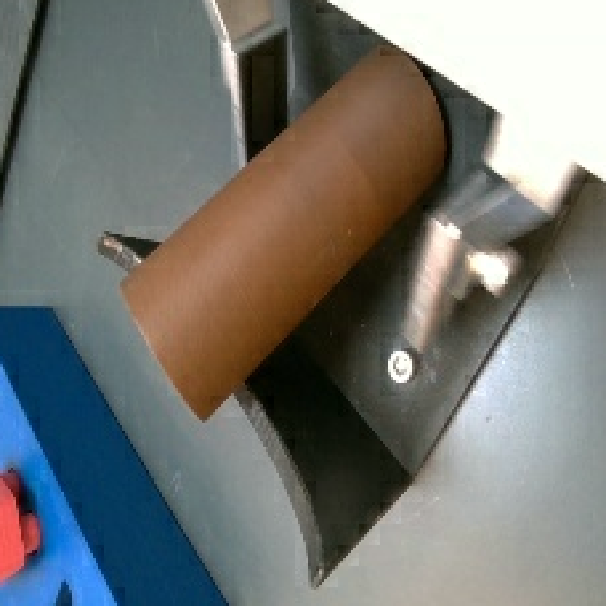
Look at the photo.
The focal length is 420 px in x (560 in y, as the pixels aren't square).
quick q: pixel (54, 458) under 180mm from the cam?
No
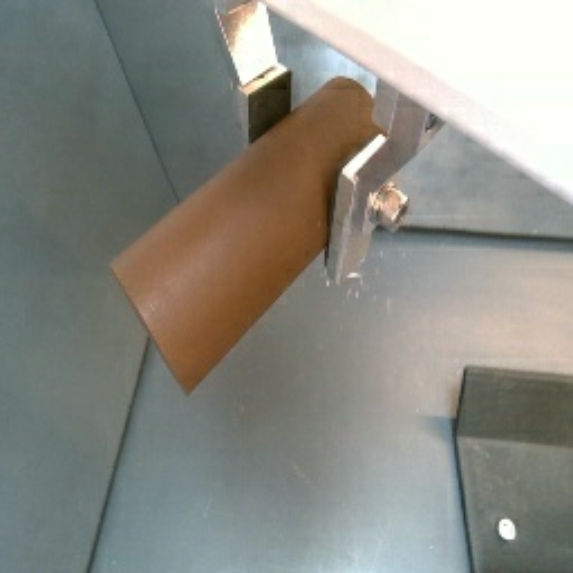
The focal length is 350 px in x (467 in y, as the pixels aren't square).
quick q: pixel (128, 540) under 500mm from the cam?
Yes
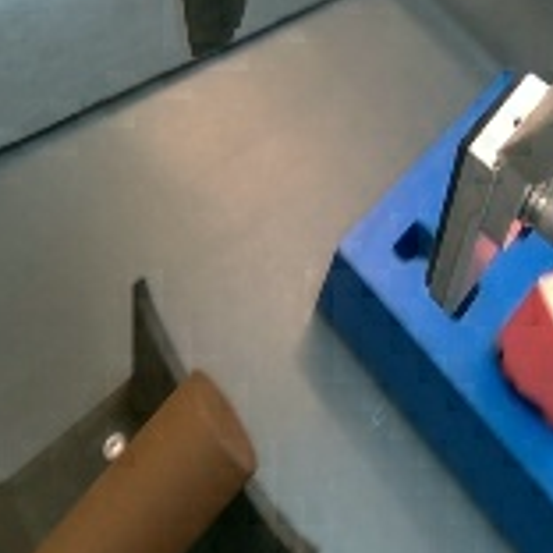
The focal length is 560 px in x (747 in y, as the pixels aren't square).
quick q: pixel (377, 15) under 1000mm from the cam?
Yes
